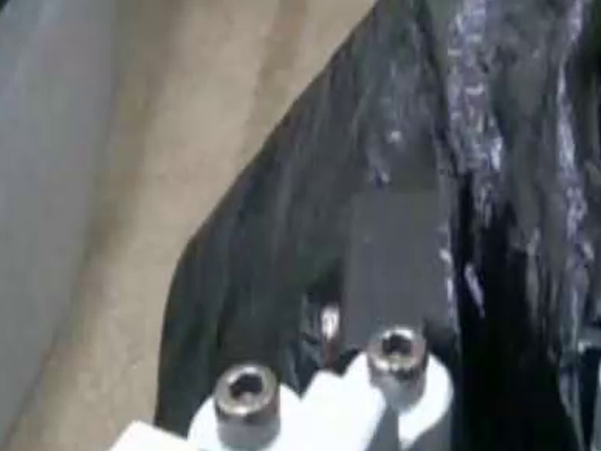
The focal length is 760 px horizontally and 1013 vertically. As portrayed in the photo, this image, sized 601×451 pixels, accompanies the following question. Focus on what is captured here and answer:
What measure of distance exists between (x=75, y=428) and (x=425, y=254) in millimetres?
586

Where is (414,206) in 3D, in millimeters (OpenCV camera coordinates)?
(17, -2, 110)

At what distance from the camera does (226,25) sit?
3.286ft

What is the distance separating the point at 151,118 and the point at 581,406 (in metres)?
0.838

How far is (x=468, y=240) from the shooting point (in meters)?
0.109

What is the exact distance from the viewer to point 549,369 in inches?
3.65

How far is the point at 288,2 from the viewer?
1.020 meters

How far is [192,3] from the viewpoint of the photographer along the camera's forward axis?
1049mm

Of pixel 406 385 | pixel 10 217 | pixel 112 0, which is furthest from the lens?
pixel 112 0

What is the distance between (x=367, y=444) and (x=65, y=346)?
0.656 meters

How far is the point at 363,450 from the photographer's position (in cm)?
7.7

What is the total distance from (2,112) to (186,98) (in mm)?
308

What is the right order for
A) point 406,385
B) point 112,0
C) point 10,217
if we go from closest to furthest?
point 406,385 < point 10,217 < point 112,0

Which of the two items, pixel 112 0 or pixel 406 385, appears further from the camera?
pixel 112 0

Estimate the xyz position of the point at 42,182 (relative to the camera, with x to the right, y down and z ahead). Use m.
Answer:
(-0.215, -0.029, 0.678)

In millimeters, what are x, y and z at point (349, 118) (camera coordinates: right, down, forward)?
(10, -15, 143)

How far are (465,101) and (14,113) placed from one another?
0.587 meters

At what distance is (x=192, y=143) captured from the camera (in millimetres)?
855

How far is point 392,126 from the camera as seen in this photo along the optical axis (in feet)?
0.421

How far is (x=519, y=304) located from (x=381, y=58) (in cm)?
5.3

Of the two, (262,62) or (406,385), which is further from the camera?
(262,62)

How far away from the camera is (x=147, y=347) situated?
683 mm
